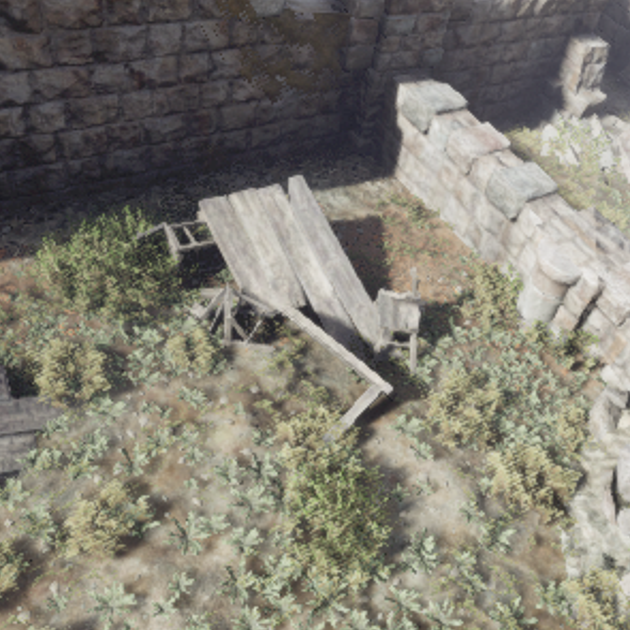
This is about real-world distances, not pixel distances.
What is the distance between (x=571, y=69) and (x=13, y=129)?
34.6 ft

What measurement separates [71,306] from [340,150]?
5481mm

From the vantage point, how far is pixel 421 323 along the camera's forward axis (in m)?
9.51

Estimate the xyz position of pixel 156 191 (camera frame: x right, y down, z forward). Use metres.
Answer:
(-2.32, -1.93, 11.04)

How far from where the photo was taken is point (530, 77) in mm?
13853

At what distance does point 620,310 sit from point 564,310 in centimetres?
84

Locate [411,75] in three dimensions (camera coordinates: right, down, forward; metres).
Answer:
(1.67, -4.09, 11.39)

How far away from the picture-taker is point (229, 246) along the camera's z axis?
9.38 meters

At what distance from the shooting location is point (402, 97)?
1120cm

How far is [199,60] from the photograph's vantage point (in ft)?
32.7

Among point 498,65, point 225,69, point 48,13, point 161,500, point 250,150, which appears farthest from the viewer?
point 498,65

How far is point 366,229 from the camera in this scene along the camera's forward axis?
10963 millimetres

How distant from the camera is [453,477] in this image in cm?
787

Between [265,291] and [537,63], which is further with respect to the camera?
[537,63]

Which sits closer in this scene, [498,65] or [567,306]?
[567,306]

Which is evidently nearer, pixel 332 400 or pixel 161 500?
pixel 161 500

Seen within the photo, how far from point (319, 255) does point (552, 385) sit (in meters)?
3.63

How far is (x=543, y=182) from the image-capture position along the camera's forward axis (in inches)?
384

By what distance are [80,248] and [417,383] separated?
4889 millimetres

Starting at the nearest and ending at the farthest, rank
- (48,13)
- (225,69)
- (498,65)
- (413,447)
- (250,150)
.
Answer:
(413,447), (48,13), (225,69), (250,150), (498,65)

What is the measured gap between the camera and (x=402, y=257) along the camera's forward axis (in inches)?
417

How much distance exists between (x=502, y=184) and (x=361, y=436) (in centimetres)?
427

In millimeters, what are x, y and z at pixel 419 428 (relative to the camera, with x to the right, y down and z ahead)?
(1302, 1357, 8226)
